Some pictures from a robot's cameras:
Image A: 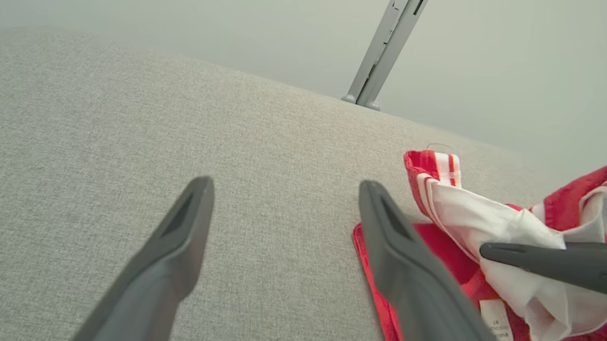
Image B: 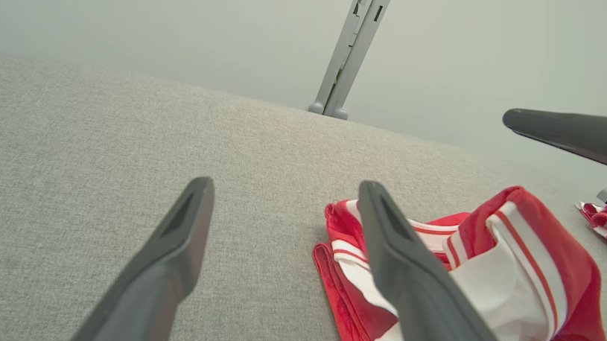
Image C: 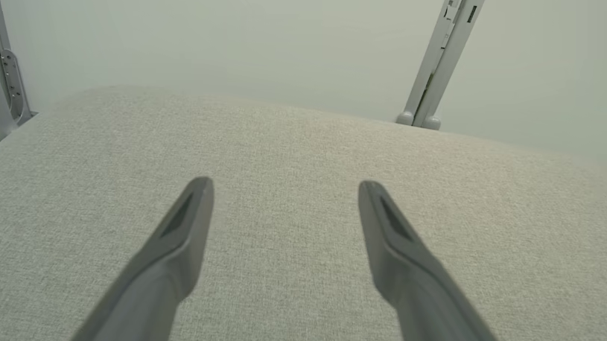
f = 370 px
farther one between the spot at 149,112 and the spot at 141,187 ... the spot at 149,112
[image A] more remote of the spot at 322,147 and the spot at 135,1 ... the spot at 135,1
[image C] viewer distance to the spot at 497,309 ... 28.4 centimetres
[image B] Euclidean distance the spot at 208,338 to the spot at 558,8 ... 106.8 centimetres
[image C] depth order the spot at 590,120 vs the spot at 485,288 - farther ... the spot at 590,120
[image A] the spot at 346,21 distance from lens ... 83.4 centimetres
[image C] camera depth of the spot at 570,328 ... 28.2 centimetres
